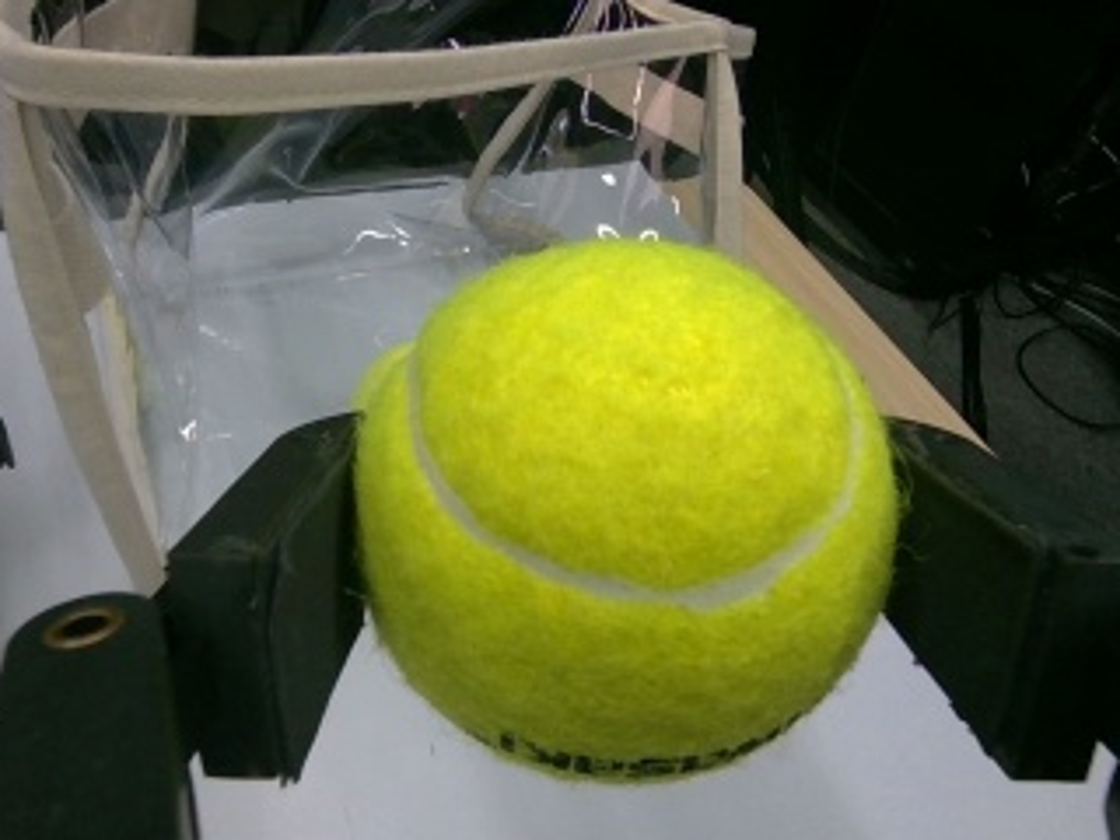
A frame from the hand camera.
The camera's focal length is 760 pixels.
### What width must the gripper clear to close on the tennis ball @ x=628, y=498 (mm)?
48

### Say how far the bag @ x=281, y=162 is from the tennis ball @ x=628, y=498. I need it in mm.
360

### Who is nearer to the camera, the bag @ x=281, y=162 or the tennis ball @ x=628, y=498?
tennis ball

